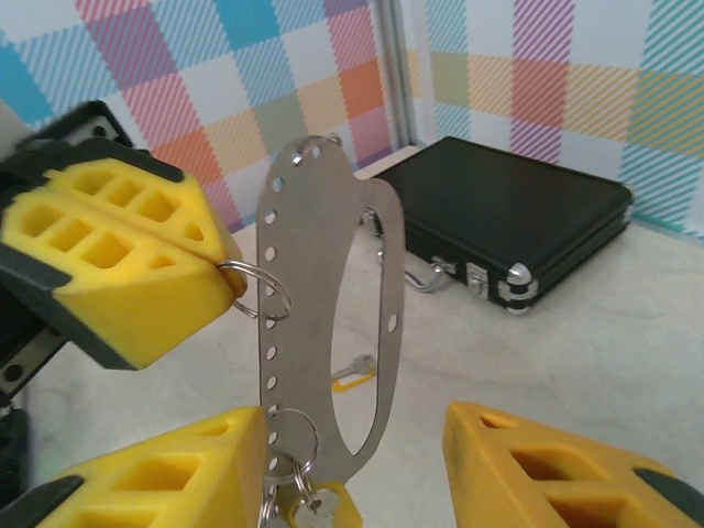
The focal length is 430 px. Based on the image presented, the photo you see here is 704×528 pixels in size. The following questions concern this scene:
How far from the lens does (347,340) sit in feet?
1.588

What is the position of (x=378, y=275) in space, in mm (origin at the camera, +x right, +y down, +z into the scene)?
(41, 13, 560)

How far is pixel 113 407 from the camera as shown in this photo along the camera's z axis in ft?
1.573

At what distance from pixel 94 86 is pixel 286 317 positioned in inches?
24.40

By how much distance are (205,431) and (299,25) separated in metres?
0.752

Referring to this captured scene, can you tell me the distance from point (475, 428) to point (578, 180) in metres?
0.522

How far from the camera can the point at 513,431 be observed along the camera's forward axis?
7.4 cm

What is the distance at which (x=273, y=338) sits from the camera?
0.125 meters

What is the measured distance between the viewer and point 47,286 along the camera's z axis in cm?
10.2

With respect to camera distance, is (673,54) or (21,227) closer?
(21,227)

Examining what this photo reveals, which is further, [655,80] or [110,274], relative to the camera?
[655,80]

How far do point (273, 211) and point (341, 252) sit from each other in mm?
30

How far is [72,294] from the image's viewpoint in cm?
10.2

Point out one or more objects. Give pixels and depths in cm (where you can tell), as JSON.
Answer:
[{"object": "keyring", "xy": [318, 507]}, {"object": "loose key", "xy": [359, 366], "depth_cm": 45.1}, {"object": "black case", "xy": [495, 209], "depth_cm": 50.4}, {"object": "small split ring", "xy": [259, 292]}]

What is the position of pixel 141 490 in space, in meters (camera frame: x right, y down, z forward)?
(-0.031, 0.034, 0.064)

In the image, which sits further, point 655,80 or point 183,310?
point 655,80

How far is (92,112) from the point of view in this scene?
16.5 cm

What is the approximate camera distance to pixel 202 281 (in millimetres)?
109
